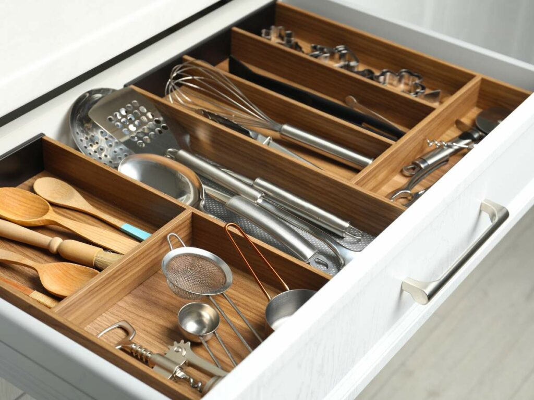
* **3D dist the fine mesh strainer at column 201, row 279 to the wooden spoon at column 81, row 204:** 0.6 ft.
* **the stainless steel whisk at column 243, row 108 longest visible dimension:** 0.9 ft.
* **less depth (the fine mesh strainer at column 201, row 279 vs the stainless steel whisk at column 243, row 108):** The fine mesh strainer.
